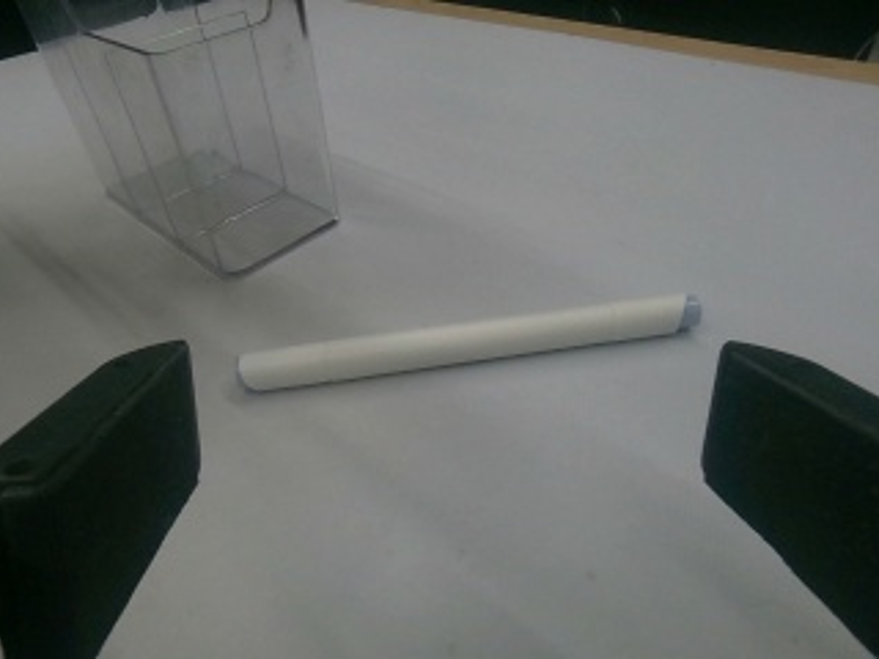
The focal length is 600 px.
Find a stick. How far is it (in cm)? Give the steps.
Position in the image: (465, 339)
Edge pixels: (240, 374), (697, 310)
Span in the image = √((697 - 240)² + (374 - 310)²) = 461 px
Real span ≈ 14.3 cm
Depth = focal length × real span / span in the image = 600 × 14.3 / 461 = 18.6 cm
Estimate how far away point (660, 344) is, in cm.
19.0
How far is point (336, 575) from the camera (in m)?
0.141
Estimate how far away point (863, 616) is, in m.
0.066
